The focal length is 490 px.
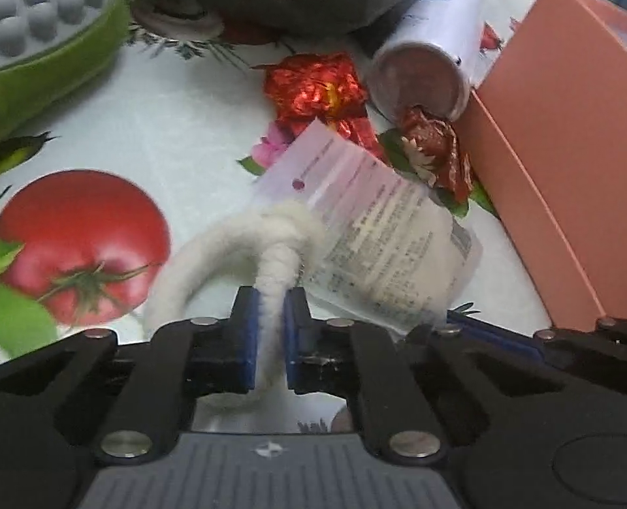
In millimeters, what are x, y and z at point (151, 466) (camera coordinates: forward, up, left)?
(57, -28, 20)

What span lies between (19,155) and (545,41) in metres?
0.267

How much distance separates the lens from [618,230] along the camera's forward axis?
203mm

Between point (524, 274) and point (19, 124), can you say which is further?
point (524, 274)

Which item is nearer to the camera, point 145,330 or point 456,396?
point 456,396

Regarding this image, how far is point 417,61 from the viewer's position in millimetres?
249

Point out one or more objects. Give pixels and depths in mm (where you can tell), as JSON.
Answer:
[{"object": "box", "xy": [600, 181], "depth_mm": 209}, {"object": "white fluffy ring", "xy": [221, 252]}, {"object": "pale cloth", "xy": [156, 128], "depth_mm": 213}]

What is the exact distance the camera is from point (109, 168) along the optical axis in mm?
192

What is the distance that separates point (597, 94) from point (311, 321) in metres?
0.189

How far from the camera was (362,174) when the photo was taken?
21.3 centimetres

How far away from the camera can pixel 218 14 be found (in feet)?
0.902

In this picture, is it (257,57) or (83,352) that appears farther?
(257,57)

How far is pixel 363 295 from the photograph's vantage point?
0.189m

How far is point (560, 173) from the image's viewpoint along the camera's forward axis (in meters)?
0.232

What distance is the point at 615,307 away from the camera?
20.7 cm

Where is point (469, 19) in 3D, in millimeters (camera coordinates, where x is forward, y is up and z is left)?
(286, 151, -107)

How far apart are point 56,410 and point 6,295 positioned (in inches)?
4.32

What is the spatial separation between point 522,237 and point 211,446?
23.8cm
